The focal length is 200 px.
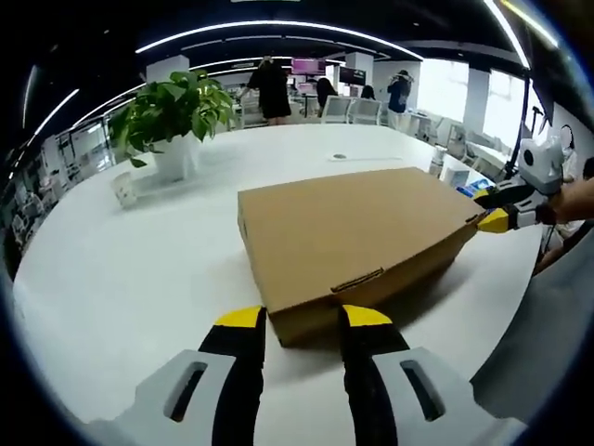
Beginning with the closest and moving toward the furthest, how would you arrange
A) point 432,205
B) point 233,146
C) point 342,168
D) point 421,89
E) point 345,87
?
1. point 432,205
2. point 342,168
3. point 233,146
4. point 345,87
5. point 421,89

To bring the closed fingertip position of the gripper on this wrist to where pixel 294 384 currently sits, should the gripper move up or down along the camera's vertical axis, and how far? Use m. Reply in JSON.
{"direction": "down", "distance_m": 0.099}

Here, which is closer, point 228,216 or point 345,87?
point 228,216

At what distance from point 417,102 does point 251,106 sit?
4.712 m

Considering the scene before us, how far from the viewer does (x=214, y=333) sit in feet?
0.246

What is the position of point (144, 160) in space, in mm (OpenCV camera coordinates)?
(-765, -291, 671)

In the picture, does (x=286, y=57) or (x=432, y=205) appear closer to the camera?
(x=432, y=205)

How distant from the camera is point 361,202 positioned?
18.3cm

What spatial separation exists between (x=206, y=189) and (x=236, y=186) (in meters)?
0.075

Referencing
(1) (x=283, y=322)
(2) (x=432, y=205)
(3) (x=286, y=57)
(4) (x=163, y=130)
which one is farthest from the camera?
(3) (x=286, y=57)

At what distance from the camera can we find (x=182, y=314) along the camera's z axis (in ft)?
0.592

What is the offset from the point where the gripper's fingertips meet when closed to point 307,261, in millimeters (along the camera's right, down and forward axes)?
(5, -24, 3)

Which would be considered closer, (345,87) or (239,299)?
(239,299)

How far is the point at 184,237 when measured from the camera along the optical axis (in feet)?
0.932

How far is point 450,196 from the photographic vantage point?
20.6cm

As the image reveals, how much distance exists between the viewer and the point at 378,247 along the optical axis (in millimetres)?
134

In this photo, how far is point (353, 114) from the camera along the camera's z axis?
9.309 feet

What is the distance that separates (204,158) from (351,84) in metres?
3.772

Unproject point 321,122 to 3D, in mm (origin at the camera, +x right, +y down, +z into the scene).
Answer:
(236, -1358, 2448)

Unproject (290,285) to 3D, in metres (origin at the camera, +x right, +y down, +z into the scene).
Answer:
(-0.009, 0.038, 0.113)

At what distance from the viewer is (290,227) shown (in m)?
0.156

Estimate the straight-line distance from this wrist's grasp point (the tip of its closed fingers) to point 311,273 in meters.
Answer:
0.020

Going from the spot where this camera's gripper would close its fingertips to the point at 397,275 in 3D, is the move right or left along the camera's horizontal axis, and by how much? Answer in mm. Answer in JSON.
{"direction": "right", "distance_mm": 71}

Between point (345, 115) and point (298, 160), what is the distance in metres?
2.508

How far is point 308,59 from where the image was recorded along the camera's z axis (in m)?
2.534

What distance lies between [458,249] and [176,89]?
54.8 centimetres

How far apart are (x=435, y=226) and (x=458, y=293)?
0.142m
